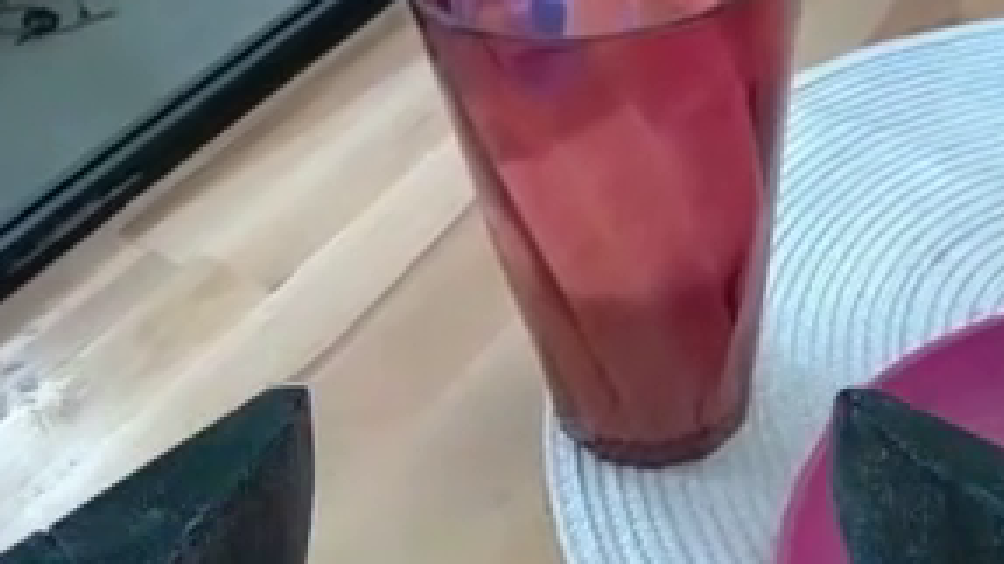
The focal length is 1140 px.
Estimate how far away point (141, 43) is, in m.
2.343
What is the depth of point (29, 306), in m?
0.439
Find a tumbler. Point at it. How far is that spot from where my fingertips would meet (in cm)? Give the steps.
Where the fingertips would meet: pixel (577, 437), depth ≈ 11.0 cm
Tumbler: pixel (606, 124), depth ≈ 23.4 cm
Forward = object depth − fingertip depth = 23.4 − 11.0 = 12.4 cm
Right of the fingertips ≈ 1.8 cm
Down from the fingertips ≈ -4.3 cm
Straight-line distance = √(forward² + right² + down²) = √(12.4² + 1.8² + (-4.3)²) = 13.2 cm
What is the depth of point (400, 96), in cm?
49.4
